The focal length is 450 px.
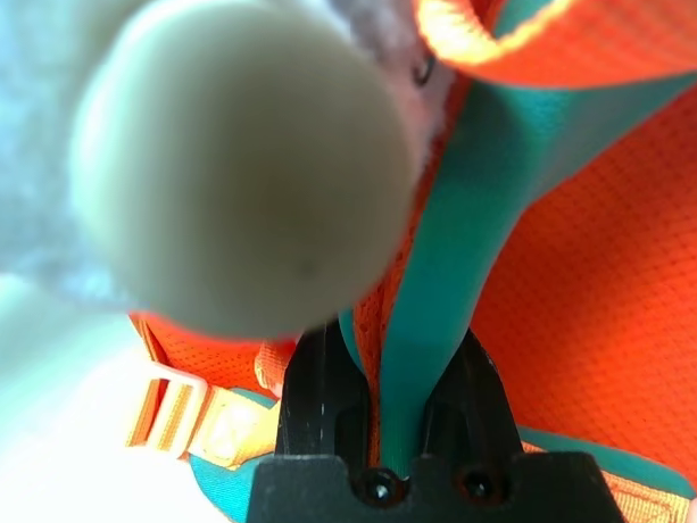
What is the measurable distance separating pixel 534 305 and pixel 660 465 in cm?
5.2

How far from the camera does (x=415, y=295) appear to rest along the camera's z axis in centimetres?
7.5

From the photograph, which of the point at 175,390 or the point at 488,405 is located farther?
the point at 175,390

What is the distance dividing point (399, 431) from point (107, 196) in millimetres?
70

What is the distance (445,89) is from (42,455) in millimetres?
250

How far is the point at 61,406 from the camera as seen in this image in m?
0.23

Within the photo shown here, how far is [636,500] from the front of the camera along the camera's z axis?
0.11m

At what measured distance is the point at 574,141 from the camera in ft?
0.21

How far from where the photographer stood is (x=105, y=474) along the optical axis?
20.3cm

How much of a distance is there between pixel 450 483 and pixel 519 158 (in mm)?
47

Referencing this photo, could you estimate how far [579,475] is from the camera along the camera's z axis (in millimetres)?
65

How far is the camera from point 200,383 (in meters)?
0.14

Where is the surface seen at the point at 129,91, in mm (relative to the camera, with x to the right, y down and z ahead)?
(-23, -18, 46)

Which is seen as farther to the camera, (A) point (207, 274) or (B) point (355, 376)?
(B) point (355, 376)

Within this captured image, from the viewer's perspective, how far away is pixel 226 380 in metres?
0.14

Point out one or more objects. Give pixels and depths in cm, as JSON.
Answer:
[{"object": "plush toy", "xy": [238, 163], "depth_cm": 4.9}]

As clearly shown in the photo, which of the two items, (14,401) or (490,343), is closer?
(490,343)

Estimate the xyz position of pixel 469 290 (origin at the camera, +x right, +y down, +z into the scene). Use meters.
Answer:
(0.020, 0.005, 0.075)
